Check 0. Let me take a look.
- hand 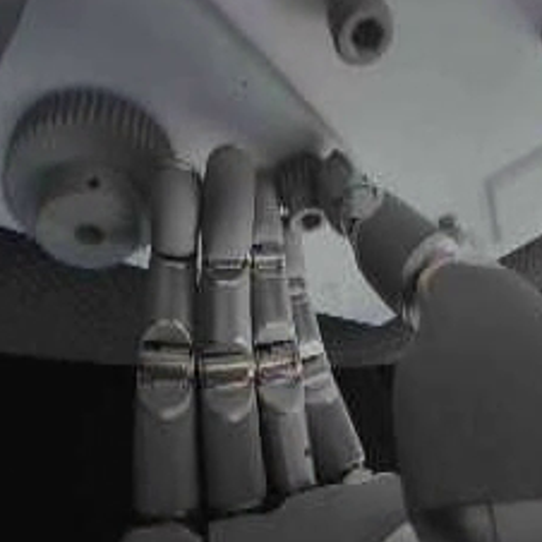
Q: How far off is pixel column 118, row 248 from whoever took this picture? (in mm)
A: about 113 millimeters
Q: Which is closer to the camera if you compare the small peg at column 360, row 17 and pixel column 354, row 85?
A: the small peg at column 360, row 17
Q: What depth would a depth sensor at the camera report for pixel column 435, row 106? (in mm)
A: about 96 millimeters
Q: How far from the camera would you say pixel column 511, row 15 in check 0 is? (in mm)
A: about 64 millimeters
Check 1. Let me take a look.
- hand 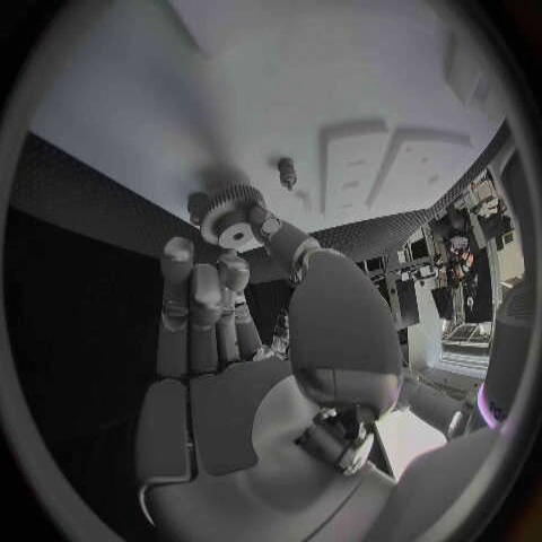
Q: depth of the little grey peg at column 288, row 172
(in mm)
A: about 108 millimeters
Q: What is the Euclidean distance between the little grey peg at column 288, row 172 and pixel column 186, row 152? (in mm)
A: about 77 millimeters
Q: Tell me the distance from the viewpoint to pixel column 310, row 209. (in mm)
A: about 185 millimeters
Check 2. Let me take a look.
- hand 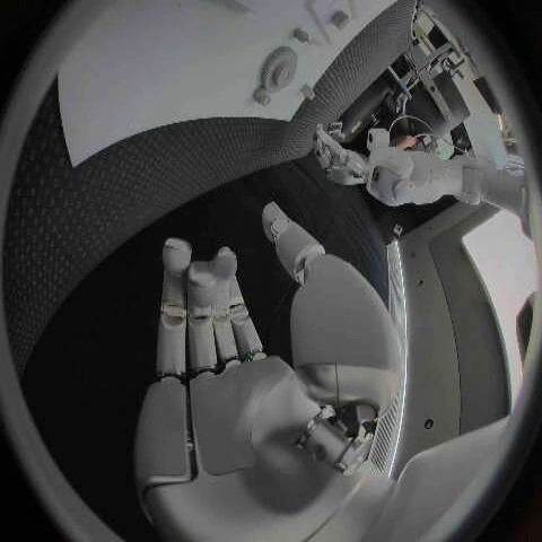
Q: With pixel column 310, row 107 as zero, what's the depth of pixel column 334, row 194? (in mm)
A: about 1470 millimeters
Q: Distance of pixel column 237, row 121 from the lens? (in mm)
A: about 193 millimeters
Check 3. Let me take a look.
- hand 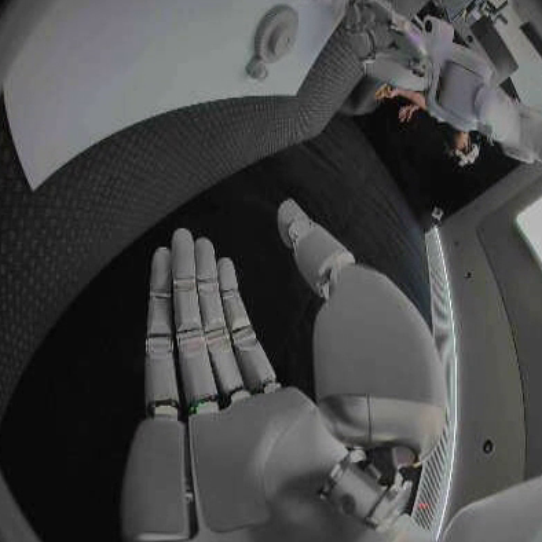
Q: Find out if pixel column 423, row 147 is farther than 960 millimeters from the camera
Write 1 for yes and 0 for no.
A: 1
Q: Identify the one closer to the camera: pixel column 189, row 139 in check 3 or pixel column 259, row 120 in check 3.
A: pixel column 189, row 139 in check 3
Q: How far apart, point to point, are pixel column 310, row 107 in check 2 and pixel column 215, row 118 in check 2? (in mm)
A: about 303 millimeters
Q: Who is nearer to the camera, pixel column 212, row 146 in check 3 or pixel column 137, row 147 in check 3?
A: pixel column 137, row 147 in check 3
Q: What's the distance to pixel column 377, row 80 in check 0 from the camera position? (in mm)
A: about 85 millimeters
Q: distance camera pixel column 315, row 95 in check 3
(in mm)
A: about 376 millimeters
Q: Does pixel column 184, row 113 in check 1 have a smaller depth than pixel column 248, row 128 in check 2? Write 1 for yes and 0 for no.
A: 1
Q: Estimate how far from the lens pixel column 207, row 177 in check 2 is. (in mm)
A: about 260 millimeters
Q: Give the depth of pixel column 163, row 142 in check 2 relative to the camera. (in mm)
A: about 127 millimeters
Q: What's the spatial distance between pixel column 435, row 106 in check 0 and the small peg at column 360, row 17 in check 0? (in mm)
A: about 59 millimeters
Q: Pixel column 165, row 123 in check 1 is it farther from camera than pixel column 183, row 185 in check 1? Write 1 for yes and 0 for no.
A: 0
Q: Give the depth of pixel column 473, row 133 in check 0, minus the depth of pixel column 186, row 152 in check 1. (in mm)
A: 25 millimeters
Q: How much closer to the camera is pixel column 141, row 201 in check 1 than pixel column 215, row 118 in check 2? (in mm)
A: 40 millimeters
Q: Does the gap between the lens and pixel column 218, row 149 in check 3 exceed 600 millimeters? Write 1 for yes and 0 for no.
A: 0
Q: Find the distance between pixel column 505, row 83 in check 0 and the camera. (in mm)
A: about 86 millimeters
